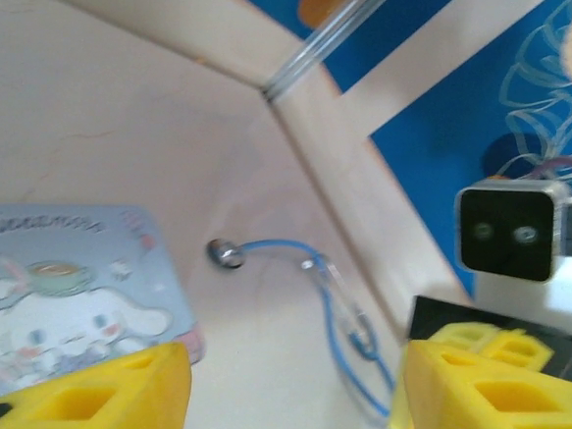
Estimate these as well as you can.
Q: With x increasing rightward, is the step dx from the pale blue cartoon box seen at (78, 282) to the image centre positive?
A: yes
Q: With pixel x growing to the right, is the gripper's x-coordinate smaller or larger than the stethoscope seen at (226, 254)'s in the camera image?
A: larger
